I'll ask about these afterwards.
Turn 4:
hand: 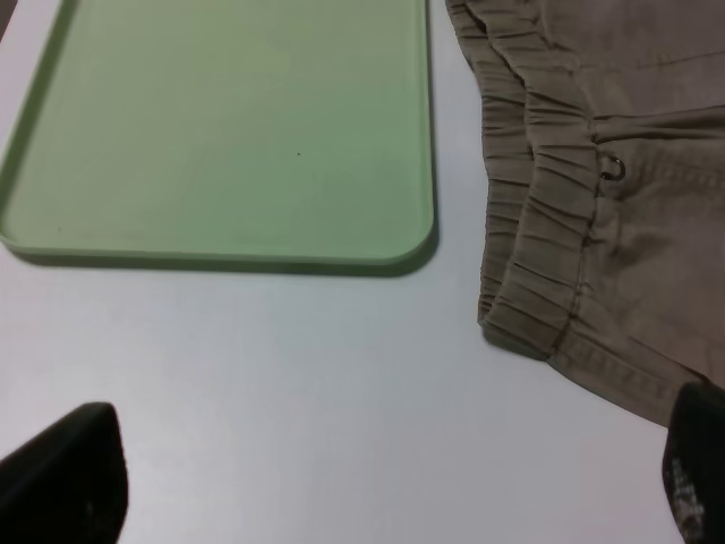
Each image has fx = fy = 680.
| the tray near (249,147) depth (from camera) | 43.9 centimetres |
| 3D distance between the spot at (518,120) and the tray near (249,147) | 17.5 centimetres |
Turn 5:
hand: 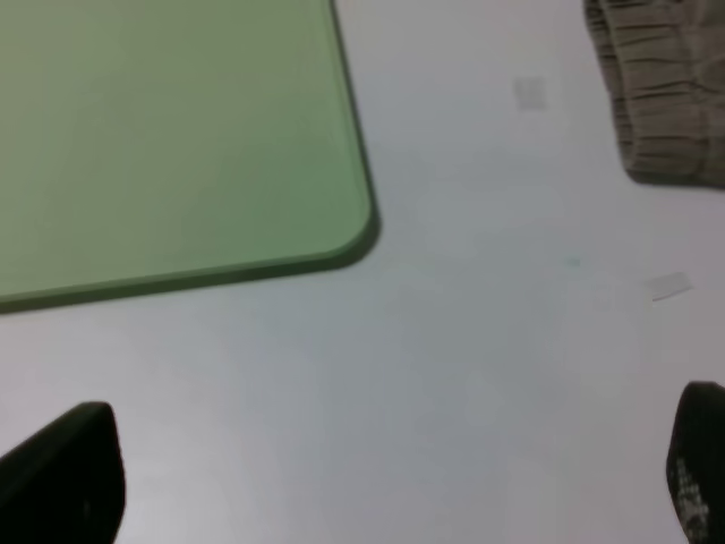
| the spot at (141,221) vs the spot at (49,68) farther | the spot at (49,68) |
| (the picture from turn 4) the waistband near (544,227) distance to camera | 39.4 centimetres |
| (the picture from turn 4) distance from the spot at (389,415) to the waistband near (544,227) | 14.0 centimetres |
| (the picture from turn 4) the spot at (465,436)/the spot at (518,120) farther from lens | the spot at (518,120) |
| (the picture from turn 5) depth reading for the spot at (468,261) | 40.0 centimetres |
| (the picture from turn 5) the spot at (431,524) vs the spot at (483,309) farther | the spot at (483,309) |
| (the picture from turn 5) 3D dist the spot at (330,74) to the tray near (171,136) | 11.5 centimetres |
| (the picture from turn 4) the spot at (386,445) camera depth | 34.9 centimetres |
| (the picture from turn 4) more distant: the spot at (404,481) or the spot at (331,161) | the spot at (331,161) |
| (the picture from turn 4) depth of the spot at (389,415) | 35.7 centimetres |
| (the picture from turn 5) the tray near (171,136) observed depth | 44.1 centimetres |
